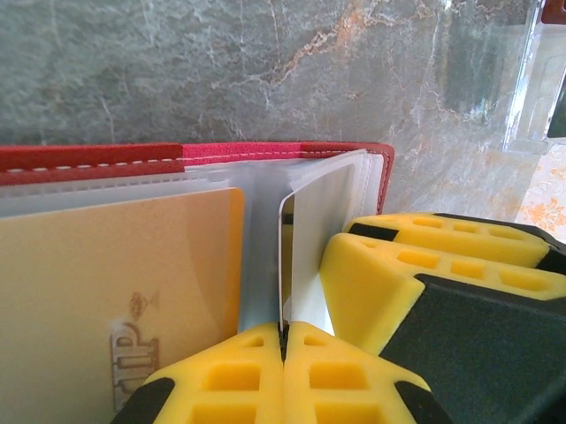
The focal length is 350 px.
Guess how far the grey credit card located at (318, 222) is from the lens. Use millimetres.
about 107 mm
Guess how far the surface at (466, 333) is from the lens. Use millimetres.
about 77 mm
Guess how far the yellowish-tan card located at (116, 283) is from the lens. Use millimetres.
about 65 mm
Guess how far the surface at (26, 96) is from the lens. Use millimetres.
about 53 mm
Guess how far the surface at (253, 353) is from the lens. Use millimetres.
about 73 mm
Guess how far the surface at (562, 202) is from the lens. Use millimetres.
about 542 mm
